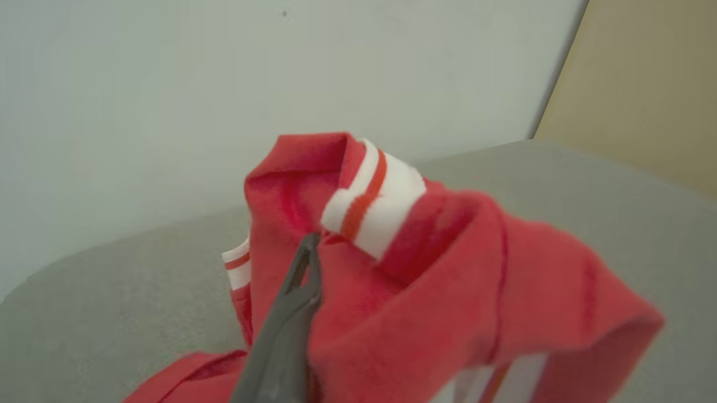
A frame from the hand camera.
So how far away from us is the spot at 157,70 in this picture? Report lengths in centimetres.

~37.2 centimetres

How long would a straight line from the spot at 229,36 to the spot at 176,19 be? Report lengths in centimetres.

~5.9 centimetres

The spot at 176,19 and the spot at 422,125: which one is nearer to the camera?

the spot at 176,19

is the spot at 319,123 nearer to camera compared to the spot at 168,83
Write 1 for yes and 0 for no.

0

